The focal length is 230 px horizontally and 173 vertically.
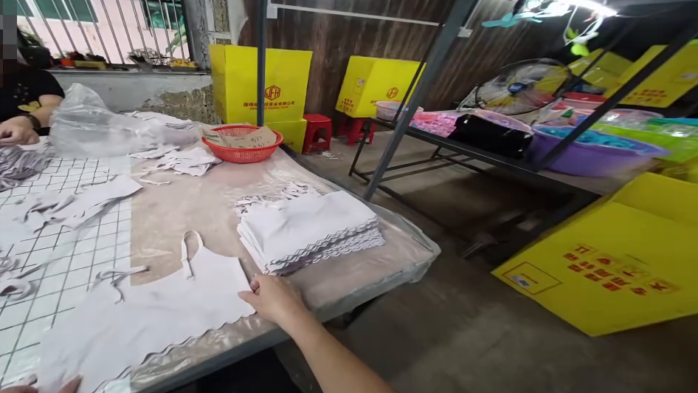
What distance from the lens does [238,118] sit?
155.2 centimetres

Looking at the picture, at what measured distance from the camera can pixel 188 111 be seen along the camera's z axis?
5.503 ft

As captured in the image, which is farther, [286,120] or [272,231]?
[286,120]

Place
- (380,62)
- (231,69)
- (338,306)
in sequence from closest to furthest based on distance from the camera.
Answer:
1. (338,306)
2. (231,69)
3. (380,62)

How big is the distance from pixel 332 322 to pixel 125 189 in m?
1.03

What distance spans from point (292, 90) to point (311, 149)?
2.614ft

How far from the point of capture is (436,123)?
176.2 centimetres

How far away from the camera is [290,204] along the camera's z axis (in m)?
0.55

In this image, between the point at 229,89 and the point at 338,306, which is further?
the point at 229,89

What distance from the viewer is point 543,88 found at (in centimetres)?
202.0

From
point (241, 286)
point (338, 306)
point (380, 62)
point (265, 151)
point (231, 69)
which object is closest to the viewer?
point (241, 286)

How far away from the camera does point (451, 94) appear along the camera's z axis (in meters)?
3.95

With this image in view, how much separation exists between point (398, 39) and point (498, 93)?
1.24 m

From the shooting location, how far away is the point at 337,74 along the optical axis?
7.440ft

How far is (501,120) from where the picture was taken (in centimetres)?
169.9

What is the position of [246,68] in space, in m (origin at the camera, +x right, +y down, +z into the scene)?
(-0.675, -1.167, 1.377)

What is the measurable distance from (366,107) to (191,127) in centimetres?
189.8

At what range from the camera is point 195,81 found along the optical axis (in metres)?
1.54

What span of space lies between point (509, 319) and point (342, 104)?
237.0cm

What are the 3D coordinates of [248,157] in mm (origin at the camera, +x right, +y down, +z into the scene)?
(-366, -192, 799)

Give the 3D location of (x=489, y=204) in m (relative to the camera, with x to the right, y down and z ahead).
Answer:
(1.022, 0.061, 2.214)

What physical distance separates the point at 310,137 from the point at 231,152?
164.3 cm

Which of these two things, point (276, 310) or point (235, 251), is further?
point (235, 251)
